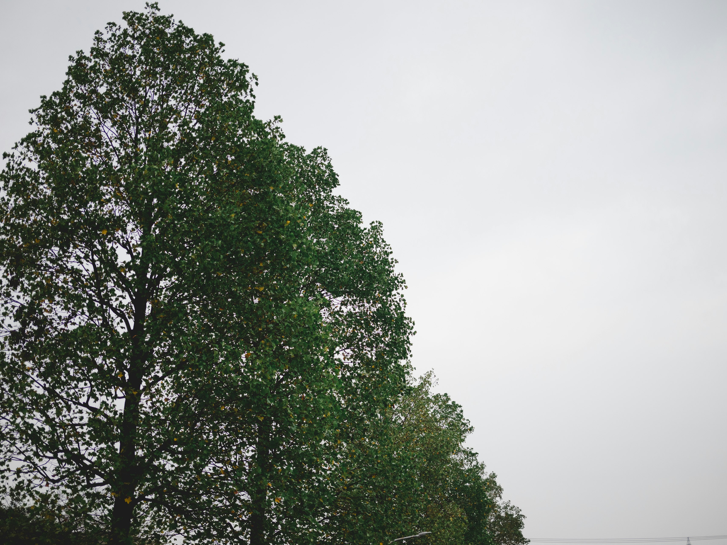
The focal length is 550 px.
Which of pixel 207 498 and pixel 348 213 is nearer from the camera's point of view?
pixel 207 498

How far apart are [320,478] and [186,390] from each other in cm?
443

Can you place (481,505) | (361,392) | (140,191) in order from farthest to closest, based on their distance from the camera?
1. (481,505)
2. (361,392)
3. (140,191)

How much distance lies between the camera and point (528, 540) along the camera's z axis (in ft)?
235

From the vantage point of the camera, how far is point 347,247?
22800 millimetres

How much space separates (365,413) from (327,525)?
4.66 m

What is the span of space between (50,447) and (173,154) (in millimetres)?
8396

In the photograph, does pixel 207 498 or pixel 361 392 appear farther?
pixel 361 392

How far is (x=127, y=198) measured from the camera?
15.1m

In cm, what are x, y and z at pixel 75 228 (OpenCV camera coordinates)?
(-759, -116, 1458)

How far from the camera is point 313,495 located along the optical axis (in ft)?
47.9

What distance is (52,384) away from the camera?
13.7 metres

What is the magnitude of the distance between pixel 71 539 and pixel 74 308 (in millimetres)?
5651

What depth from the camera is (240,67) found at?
18.0 m

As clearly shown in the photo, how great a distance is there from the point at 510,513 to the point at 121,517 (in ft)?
241

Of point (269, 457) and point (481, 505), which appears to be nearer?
point (269, 457)

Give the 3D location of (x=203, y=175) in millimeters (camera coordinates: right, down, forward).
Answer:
(-4709, -2839, 16285)

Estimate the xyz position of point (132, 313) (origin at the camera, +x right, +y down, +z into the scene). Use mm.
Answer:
(-6272, 1120, 15001)

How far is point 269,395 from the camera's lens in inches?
558

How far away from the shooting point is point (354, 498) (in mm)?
18625

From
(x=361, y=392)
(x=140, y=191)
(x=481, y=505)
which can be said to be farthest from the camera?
(x=481, y=505)

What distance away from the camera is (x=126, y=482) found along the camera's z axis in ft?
43.1

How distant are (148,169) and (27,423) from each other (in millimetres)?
6834
